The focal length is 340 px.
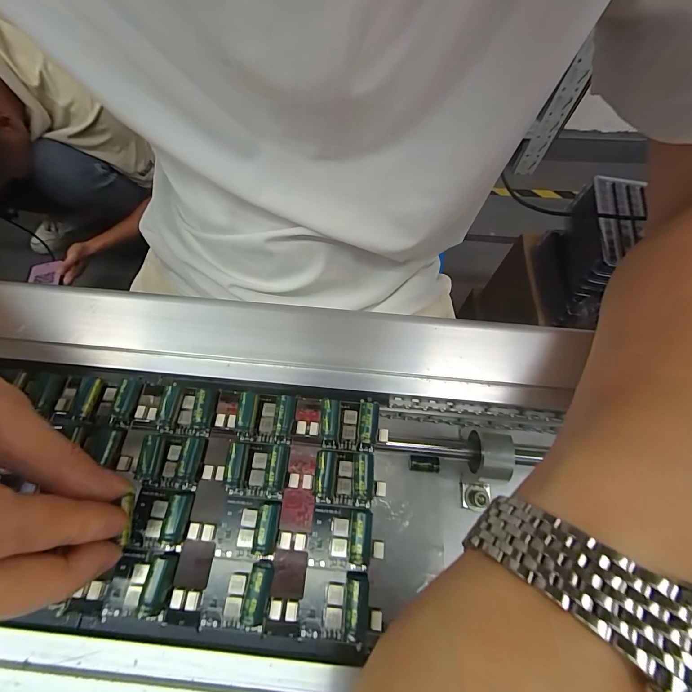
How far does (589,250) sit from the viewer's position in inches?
19.17

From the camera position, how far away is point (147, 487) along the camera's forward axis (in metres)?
0.163

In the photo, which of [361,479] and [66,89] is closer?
[361,479]

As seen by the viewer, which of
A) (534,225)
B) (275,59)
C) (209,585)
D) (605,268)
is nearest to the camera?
(209,585)

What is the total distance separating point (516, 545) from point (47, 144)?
3.282 feet

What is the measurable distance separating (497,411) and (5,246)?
1.425 meters

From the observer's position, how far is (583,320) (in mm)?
502

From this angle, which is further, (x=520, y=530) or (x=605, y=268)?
(x=605, y=268)

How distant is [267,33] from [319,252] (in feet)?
0.519

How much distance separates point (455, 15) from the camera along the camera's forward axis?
177mm

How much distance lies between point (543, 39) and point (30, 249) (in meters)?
1.442

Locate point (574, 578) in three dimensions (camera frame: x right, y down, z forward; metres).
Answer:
(0.053, 0.054, 0.079)

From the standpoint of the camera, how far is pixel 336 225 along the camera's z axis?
11.21 inches

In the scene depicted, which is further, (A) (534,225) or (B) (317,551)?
(A) (534,225)

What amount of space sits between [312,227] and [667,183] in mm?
245

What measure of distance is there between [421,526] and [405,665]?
0.149 metres

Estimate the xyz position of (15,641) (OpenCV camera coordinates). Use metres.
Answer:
(-0.131, 0.117, 0.134)

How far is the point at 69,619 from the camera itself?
5.64 inches

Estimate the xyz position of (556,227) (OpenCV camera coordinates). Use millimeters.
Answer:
(360, -204, 578)

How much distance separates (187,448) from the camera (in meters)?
0.164

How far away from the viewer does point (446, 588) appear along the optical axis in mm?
88

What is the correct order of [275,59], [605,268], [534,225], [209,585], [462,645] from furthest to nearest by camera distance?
1. [534,225]
2. [605,268]
3. [275,59]
4. [209,585]
5. [462,645]

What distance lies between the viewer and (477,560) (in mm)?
92
